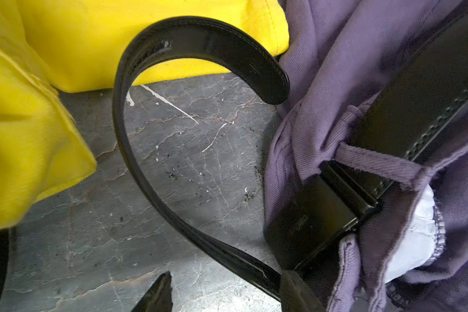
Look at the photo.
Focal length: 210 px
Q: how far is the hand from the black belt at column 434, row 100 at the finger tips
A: 143 millimeters.
